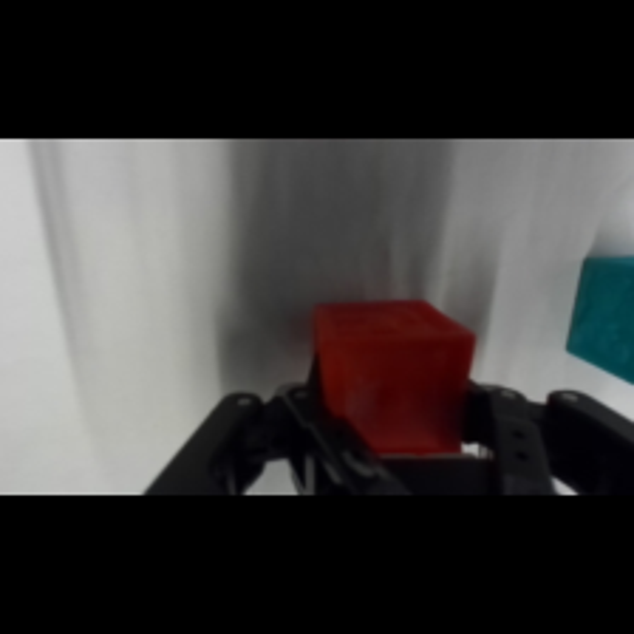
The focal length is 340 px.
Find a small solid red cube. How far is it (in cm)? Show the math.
Pixel: (397, 372)
Opposite edges: (324, 379), (468, 379)
Apparent size = 468 - 324 = 144 px
Actual size ≈ 5.1 cm
Depth = focal length · actual size / apparent size = 340 · 5.1 / 144 = 12.0 cm
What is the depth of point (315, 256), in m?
0.175
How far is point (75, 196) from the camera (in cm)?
15.9
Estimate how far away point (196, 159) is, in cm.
15.9
